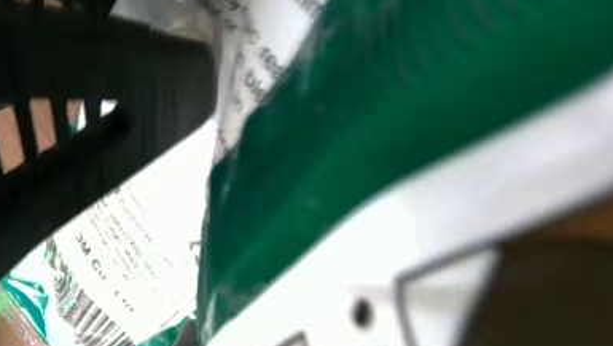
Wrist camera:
Please estimate how far the spot at (593, 62) lies from the spot at (223, 40). In cm, please. Round it.
=> They're about 6 centimeters apart.
Please estimate how far the spot at (109, 47) lies from the spot at (185, 32). In cm, please. Round it.
=> They're about 3 centimeters apart.
Please estimate how far the spot at (96, 286) lies from the spot at (335, 168). In cm, please. Round it.
=> They're about 11 centimeters apart.
what depth is the spot at (185, 32) at
In cm, please. Round it.
=> Depth: 9 centimeters.
At what distance from the camera does the spot at (335, 168) appear, in cm? Round it.
=> Around 6 centimeters.
depth check: the spot at (593, 62) vs the spot at (96, 286), which is farther
=> The more distant is the spot at (96, 286).
